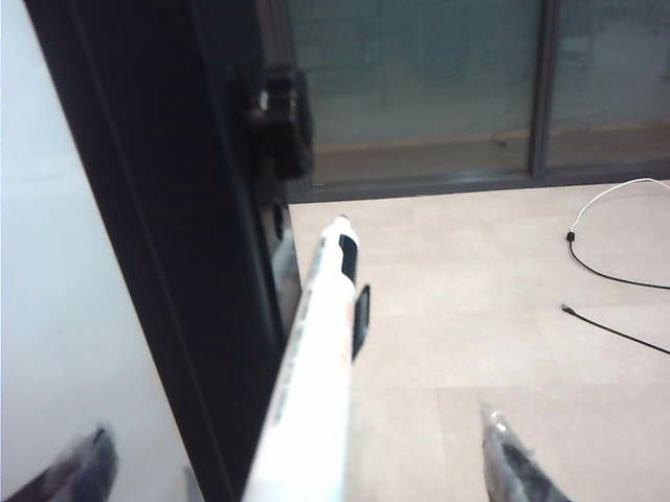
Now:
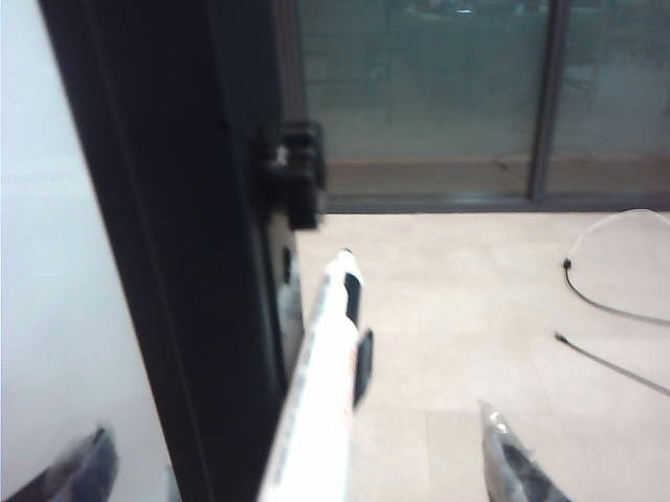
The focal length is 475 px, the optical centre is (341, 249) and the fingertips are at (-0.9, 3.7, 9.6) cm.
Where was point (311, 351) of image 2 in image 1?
[308, 307]
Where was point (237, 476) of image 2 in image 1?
[243, 431]
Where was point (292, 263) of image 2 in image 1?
[284, 220]
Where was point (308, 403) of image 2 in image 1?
[306, 349]
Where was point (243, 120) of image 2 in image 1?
[221, 63]
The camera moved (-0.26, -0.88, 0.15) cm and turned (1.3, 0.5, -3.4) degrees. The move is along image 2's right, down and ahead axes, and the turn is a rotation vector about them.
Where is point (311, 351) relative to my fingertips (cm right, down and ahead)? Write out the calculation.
In image 1: (308, 307)
Lens distortion: small
Without the rotation = (308, 307) rotated by (-1.3, -0.5, 3.4) degrees = (300, 316)
Parallax in y = 316 - 351 = -35 px
Pixels from centre = 316 - 249 = 67 px
Depth = (focal length × move down - pixels from centre × move ahead) / parallax = (475 × (-0.88) - 67 × 0.15) / (-35) = (-418 - 10.05) / (-35) = -428.05 / (-35) = 12.2 cm
Right of the camera = (x - centre x) × depth / focal length = (311 - 341) × 12.2 / 475 = -0.8 cm
Down from the camera = (y - centre y) × depth / focal length = (351 - 249) × 12.2 / 475 = 2.6 cm
Offset = (right, down, depth) - fingertips = (-0.8, 2.6, 12.2) - (-0.9, 3.7, 9.6) = (0.1, -1.1, 2.6) cm
If I closed now, would that point be between the fingertips? no
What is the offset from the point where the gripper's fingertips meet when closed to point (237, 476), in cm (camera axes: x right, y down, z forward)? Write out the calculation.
In image 1: (243, 431)
Lens distortion: small
Without the rotation = (243, 431) rotated by (-1.3, -0.5, 3.4) degrees = (227, 437)
Parallax in y = 437 - 476 = -39 px
Pixels from centre = 437 - 249 = 188 px
Depth = (focal length × move down - pixels from centre × move ahead) / parallax = (475 × (-0.88) - 188 × 0.15) / (-39) = (-418 - 28.2) / (-39) = -446.2 / (-39) = 11.4 cm
Right of the camera = (x - centre x) × depth / focal length = (237 - 341) × 11.4 / 475 = -2.5 cm
Down from the camera = (y - centre y) × depth / focal length = (476 - 249) × 11.4 / 475 = 5.4 cm
Offset = (right, down, depth) - fingertips = (-2.5, 5.4, 11.4) - (-0.9, 3.7, 9.6) = (-1.6, 1.7, 1.8) cm
If I closed now, would that point be between the fingertips? no
